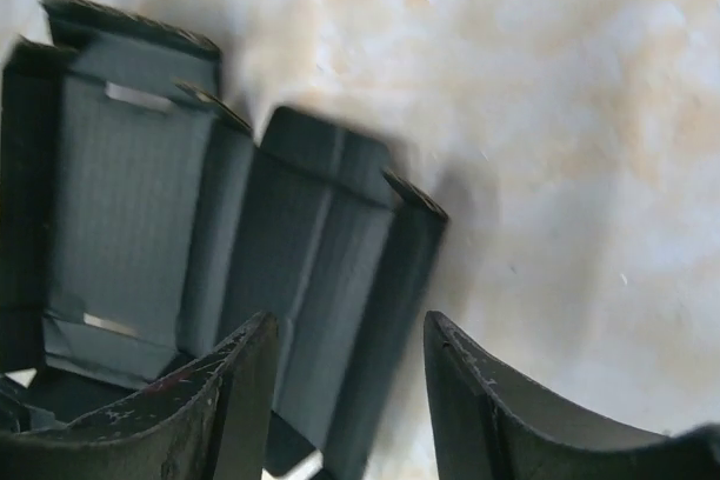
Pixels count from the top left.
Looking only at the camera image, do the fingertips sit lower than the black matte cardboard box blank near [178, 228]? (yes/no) Yes
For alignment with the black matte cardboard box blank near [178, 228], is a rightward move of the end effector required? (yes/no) No
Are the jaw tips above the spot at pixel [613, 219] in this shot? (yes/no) No
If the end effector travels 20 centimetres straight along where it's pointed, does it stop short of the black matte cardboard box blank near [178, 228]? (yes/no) No
